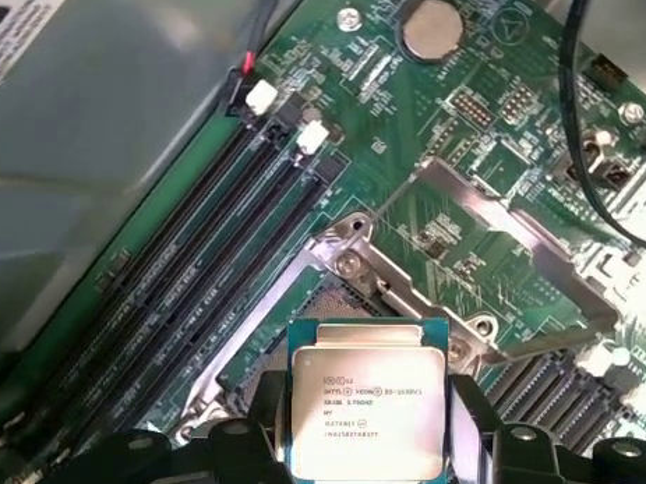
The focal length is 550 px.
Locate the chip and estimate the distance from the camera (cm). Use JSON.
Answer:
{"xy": [367, 406], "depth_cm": 13.9}

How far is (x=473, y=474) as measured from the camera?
118 mm

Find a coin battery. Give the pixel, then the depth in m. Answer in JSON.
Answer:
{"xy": [433, 25], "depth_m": 0.183}

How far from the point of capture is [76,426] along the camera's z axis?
19.7 cm

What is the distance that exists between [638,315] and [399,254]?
3.43 inches

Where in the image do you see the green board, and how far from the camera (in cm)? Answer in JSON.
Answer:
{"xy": [493, 80], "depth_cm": 18.9}

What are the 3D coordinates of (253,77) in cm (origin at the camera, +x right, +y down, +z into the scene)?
(-2.3, -5.4, 17.9)

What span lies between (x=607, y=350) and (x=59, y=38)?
0.572ft

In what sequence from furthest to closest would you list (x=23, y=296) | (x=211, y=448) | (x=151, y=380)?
1. (x=151, y=380)
2. (x=23, y=296)
3. (x=211, y=448)

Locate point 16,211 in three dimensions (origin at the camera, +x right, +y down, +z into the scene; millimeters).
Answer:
(-72, -7, 127)

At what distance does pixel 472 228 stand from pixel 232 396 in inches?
4.04

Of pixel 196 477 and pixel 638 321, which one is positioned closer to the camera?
pixel 196 477

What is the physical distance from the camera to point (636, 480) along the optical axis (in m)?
0.09

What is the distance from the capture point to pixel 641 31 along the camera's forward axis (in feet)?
0.66

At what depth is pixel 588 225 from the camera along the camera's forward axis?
0.626 feet

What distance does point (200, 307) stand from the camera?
0.19m

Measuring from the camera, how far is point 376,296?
19.1 centimetres

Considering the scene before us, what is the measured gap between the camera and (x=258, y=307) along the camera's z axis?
0.633 ft

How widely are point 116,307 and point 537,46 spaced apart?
17.3cm

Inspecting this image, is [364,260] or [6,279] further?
[364,260]
